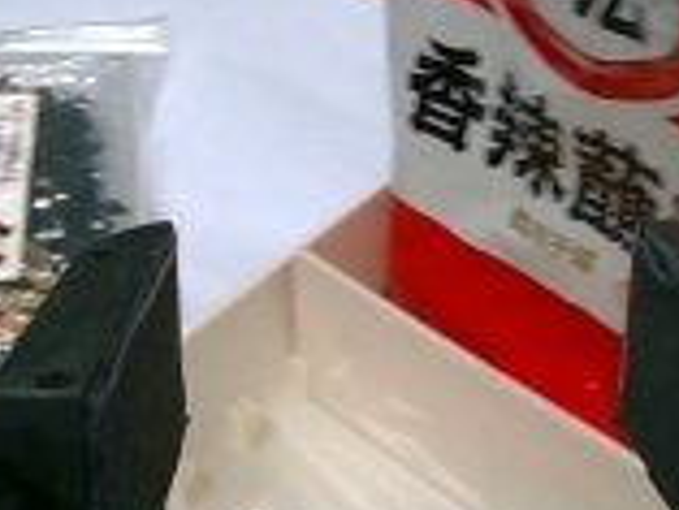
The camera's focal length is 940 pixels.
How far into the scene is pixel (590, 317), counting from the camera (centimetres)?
22.1 cm.
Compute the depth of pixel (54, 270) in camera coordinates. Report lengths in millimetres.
303 mm.
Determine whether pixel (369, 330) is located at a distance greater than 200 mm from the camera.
Yes.
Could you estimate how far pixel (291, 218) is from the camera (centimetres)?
35.5 cm.
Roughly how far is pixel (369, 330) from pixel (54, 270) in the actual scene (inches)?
4.6 in.
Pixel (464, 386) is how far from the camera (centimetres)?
22.7 cm.
